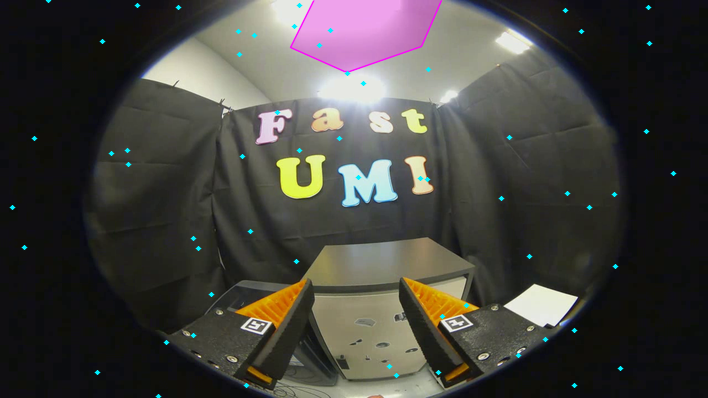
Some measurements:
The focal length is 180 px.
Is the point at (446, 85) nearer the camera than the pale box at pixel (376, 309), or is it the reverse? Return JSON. {"result": "pale box at pixel (376, 309)"}
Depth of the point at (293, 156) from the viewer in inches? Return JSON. {"result_in": 44.1}
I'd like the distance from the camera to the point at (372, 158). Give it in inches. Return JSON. {"result_in": 45.5}
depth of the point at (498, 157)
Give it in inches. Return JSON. {"result_in": 28.0}
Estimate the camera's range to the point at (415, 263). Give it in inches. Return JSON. {"result_in": 14.6}
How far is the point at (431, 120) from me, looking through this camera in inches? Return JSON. {"result_in": 47.5}
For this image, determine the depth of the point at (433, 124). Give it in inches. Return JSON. {"result_in": 47.2}
